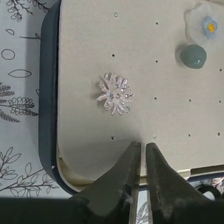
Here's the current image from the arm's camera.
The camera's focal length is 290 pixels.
What gripper opening do I need for the grey-blue bead at column 193, row 55? [mm] Roughly is fine.
Answer: About 15mm.
How far is the grey-blue bead at column 193, row 55 located from the sparkly flower at column 116, row 95? [mm] Roughly is fine.
Answer: About 50mm.
Please report the distance between the lens and the sparkly flower at column 116, row 95. [mm] Roughly is fine.
Answer: About 144mm.
